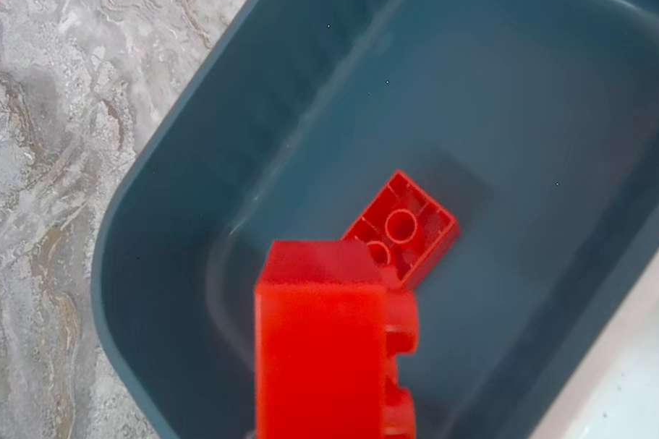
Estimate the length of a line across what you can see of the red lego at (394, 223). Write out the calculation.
True span ~ 3.4 cm
Edge pixels: (370, 203), (438, 259)
Apparent span = sqrt((438 - 370)**2 + (259 - 203)**2) = 88 px
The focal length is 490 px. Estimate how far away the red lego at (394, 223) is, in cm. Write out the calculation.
Distance = focal length * true span / apparent span = 490 * 3.4 / 88 = 18.9 cm
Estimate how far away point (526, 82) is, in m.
0.213
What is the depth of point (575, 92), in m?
0.205
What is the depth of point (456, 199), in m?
0.211
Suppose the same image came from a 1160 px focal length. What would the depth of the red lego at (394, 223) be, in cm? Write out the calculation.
Distance = focal length * true span / apparent span = 1160 * 3.4 / 88 = 44.8 cm
